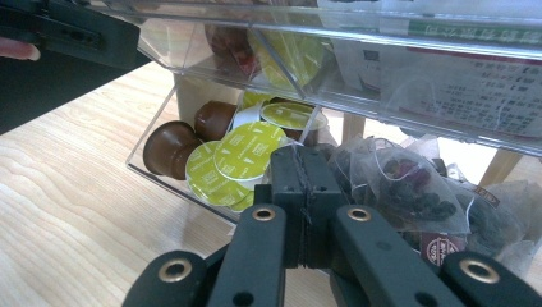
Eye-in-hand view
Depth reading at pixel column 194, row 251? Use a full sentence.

The depth at pixel column 194, row 251 is 0.245 metres.

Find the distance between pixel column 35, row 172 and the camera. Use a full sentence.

In this image, the depth of pixel column 35, row 172 is roughly 0.355 metres.

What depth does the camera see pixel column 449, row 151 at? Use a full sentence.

From the viewpoint of this photo, pixel column 449, row 151 is 0.303 metres away.

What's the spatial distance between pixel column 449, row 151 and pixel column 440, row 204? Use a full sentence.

The actual distance between pixel column 449, row 151 and pixel column 440, row 204 is close to 0.190 metres.

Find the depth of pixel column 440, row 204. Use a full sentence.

Pixel column 440, row 204 has a depth from the camera of 0.147 metres.

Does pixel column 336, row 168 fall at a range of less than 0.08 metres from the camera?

no

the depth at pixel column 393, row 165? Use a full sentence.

The range from the camera to pixel column 393, row 165 is 0.157 metres.

